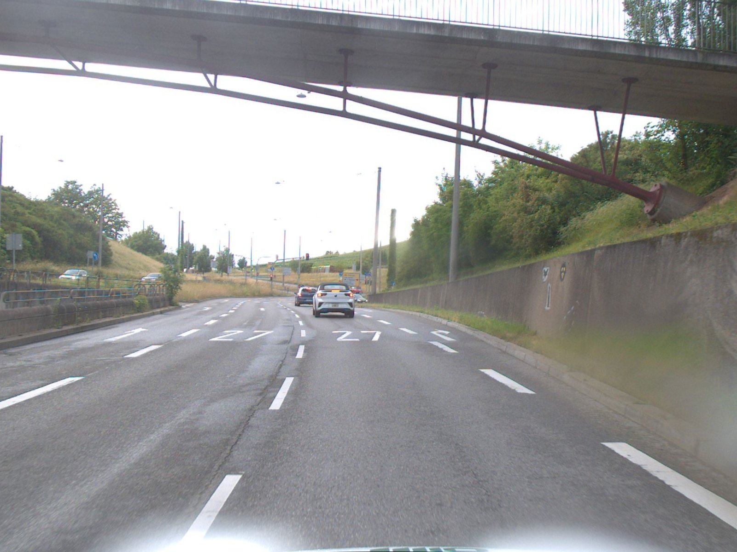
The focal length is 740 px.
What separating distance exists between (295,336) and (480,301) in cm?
1084

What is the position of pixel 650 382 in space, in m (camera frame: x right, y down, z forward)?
(3.61, 1.31, 9.44)

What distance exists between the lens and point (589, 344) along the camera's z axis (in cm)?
1458

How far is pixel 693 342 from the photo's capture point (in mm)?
10504

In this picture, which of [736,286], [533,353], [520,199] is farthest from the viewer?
[520,199]

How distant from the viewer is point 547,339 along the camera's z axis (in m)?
16.3

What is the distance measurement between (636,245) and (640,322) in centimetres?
145

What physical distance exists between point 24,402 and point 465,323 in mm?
16901

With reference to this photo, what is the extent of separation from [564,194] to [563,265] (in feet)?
36.2

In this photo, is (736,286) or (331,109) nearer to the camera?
(736,286)

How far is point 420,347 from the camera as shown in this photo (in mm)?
17198

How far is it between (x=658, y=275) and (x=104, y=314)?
801 inches

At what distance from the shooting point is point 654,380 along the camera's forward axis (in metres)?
9.58

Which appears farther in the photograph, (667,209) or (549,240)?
(549,240)

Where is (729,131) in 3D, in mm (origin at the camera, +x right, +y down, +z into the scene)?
(11416, -4365, 23146)

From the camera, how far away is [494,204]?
33515 mm

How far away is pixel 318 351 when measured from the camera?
16.2m

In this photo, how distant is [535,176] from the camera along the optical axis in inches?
1106

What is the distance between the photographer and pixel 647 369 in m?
10.4

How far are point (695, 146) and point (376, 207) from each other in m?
45.2

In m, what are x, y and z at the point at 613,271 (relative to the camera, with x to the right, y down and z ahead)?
(4.77, -0.08, 14.36)

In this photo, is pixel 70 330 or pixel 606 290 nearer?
pixel 606 290

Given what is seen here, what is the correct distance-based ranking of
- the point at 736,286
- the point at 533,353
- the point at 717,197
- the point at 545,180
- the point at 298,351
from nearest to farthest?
the point at 736,286
the point at 533,353
the point at 298,351
the point at 717,197
the point at 545,180
